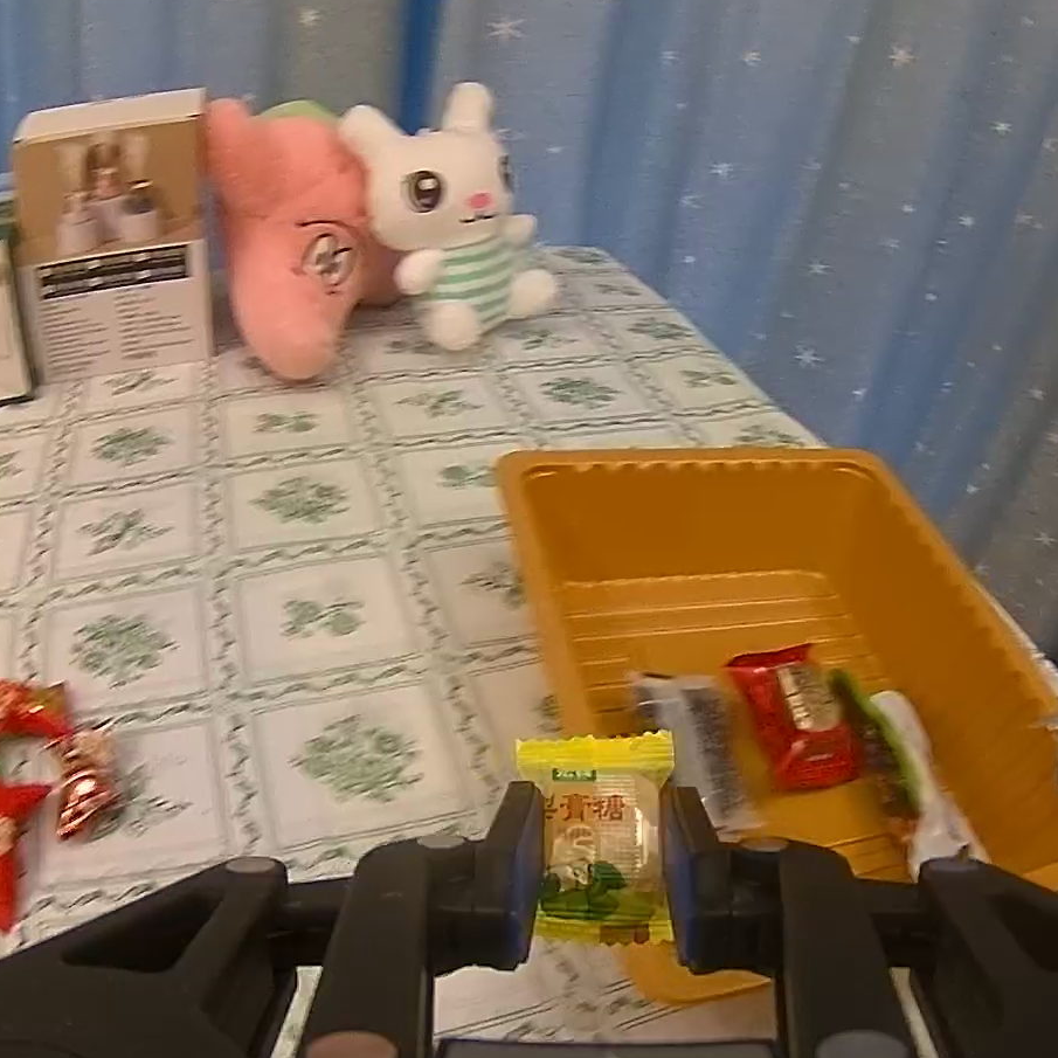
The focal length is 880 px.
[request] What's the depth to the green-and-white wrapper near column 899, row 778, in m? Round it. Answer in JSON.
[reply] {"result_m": 0.36}
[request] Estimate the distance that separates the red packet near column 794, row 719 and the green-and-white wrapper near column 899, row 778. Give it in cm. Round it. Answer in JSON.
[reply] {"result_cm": 5}
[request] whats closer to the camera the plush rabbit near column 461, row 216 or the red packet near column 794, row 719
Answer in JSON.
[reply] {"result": "red packet"}
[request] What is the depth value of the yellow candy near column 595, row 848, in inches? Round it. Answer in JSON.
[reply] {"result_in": 6}
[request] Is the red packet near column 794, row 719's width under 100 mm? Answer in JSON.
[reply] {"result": true}
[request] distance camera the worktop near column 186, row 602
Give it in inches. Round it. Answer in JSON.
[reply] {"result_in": 16}
